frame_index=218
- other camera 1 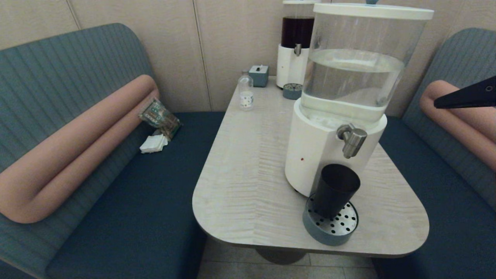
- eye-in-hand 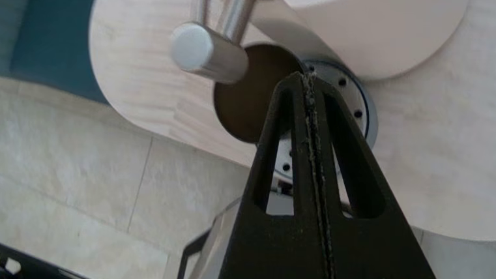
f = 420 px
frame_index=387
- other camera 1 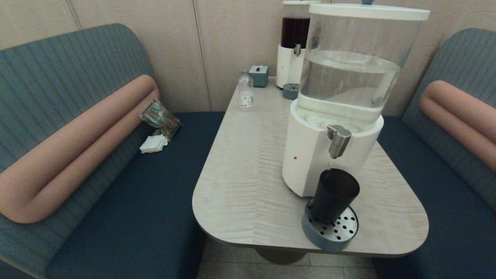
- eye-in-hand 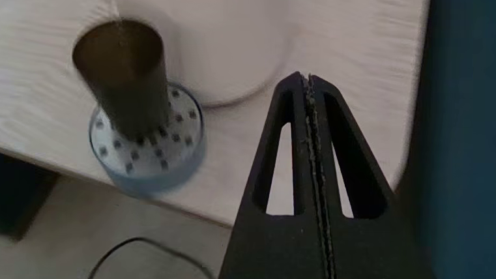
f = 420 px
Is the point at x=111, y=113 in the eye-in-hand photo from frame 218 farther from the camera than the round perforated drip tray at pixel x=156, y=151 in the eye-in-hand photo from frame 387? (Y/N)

Y

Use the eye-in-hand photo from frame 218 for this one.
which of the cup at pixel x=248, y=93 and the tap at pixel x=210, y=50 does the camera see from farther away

the cup

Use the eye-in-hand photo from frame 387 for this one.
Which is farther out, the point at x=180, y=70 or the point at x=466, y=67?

the point at x=466, y=67

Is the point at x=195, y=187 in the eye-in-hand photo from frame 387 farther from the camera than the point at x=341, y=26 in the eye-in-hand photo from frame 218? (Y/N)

Y

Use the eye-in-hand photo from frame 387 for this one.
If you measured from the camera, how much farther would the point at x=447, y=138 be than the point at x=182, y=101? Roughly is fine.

about 37 centimetres

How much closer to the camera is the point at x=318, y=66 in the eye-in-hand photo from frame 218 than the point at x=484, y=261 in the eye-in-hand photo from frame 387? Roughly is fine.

31 centimetres

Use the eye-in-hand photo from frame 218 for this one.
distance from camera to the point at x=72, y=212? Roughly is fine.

about 169 centimetres

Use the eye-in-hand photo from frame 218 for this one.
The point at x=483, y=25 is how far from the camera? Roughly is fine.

about 39 centimetres

